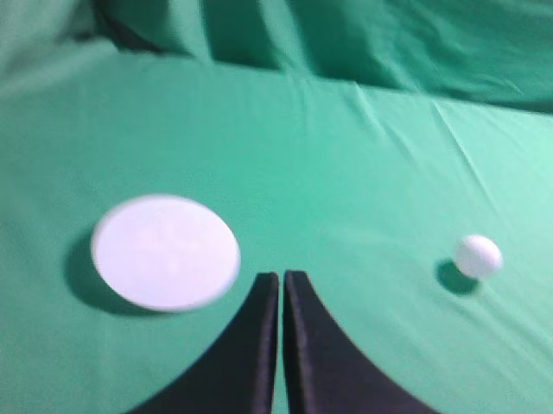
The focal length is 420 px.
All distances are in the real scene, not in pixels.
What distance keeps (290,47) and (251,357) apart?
0.66 m

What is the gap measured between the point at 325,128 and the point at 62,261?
36.4cm

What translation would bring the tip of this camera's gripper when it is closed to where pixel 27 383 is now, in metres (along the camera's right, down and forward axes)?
(-0.155, 0.086, 0.142)

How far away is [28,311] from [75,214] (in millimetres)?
100

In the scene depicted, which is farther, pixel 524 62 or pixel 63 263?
pixel 524 62

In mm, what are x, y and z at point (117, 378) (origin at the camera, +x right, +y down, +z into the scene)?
(-103, 120, 276)

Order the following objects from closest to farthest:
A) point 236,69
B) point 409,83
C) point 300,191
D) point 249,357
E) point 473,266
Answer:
1. point 249,357
2. point 473,266
3. point 300,191
4. point 236,69
5. point 409,83

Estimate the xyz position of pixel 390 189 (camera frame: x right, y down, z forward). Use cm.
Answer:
(13.2, -0.4, 49.4)

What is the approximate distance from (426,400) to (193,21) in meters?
0.57

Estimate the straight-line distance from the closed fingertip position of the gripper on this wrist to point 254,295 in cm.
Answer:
2.3

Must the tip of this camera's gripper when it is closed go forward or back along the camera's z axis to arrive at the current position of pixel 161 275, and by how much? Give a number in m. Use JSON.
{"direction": "forward", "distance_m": 0.215}

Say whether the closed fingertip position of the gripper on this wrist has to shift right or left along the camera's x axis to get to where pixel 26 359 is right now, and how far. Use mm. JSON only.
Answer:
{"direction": "left", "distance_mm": 162}

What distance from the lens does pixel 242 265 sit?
14.44 inches

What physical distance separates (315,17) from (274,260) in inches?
17.20

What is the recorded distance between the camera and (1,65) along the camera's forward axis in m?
0.49

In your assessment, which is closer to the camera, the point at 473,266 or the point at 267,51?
the point at 473,266

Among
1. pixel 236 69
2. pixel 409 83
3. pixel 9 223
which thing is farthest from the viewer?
pixel 409 83

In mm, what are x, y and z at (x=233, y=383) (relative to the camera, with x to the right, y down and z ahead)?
(-7, 30, 67)

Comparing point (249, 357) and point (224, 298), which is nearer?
point (249, 357)

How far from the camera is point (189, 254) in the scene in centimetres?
35.7

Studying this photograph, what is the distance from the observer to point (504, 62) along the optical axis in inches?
27.73

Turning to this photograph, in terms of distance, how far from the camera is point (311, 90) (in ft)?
2.15

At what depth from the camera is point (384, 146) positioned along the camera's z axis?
0.57m

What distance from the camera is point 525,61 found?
70.2 centimetres

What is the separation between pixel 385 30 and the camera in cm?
67.0

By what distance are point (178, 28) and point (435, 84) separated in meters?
0.43

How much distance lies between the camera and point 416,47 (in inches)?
27.11
